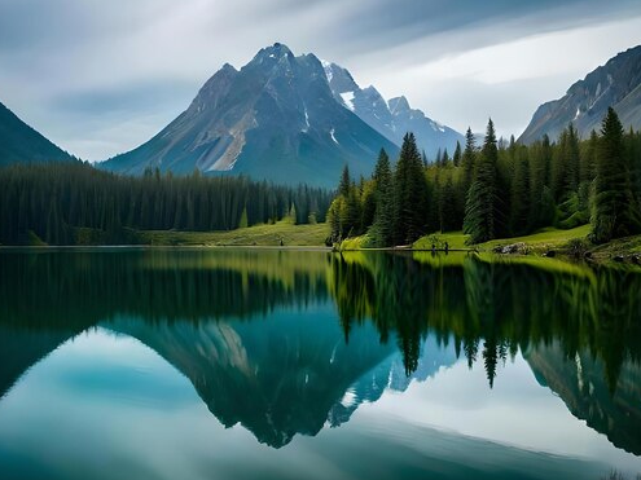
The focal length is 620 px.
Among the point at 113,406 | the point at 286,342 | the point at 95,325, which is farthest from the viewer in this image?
the point at 95,325

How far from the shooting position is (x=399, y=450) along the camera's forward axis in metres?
17.8

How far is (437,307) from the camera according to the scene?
151ft

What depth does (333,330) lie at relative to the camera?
39.4 m

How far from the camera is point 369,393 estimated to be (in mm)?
24681

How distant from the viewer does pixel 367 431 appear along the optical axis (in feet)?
65.1

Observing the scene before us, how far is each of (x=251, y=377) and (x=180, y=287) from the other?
40264mm

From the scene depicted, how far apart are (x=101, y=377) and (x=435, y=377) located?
15217 mm

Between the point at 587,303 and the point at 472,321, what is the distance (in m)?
11.4

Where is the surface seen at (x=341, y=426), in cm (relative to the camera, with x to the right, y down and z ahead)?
(69, 623, 2050)

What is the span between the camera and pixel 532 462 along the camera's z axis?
16.5 meters

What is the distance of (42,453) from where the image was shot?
17886 millimetres

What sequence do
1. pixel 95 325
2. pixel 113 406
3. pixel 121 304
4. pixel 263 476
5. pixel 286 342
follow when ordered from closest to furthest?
pixel 263 476 → pixel 113 406 → pixel 286 342 → pixel 95 325 → pixel 121 304

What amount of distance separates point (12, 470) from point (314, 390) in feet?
39.9

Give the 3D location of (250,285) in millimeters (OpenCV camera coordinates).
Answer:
(-7905, 5156, 69726)

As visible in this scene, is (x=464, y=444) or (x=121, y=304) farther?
(x=121, y=304)

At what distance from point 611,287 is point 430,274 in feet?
71.4

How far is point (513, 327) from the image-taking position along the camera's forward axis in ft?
120

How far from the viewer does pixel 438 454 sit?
17.4 metres

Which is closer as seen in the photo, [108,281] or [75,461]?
[75,461]

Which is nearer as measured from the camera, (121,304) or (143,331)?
(143,331)

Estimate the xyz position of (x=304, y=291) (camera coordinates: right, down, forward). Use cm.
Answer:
(-157, 527, 6231)

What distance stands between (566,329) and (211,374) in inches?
802
